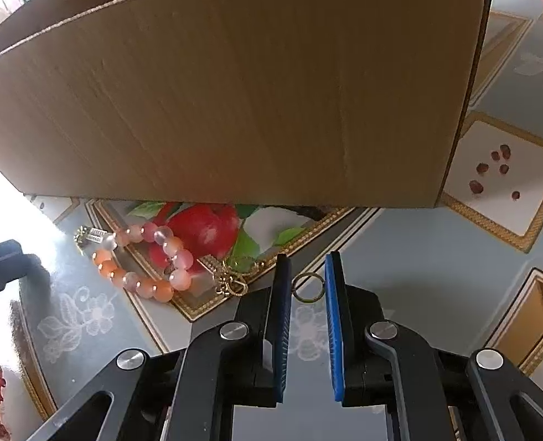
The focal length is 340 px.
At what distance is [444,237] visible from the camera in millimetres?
135

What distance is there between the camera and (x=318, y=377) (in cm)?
12.0

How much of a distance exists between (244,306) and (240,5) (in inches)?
3.20

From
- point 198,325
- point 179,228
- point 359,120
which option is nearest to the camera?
point 359,120

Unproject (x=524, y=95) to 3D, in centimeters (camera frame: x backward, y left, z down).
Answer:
(-15.4, -15.1, -7.2)

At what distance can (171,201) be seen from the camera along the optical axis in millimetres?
178

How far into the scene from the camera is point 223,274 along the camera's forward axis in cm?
15.2

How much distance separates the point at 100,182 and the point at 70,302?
0.069 meters

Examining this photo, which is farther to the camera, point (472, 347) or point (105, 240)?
point (105, 240)

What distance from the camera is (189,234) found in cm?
16.8

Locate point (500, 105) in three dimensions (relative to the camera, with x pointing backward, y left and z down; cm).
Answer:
(-15.7, -13.1, -6.4)

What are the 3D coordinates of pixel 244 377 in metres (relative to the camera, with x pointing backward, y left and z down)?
(-0.073, 0.007, 0.036)

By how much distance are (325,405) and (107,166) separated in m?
0.146

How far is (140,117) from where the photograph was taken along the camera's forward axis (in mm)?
121

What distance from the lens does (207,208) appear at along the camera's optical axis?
0.174 m

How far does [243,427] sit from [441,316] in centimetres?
8.8

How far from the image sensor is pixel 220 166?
14.2 cm

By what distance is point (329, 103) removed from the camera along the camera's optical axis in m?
0.101

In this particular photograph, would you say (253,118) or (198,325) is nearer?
(253,118)

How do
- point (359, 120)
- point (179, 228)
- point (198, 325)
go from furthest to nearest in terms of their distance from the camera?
point (179, 228)
point (198, 325)
point (359, 120)

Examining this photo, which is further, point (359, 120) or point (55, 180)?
point (55, 180)

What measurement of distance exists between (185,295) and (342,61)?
11.8 centimetres
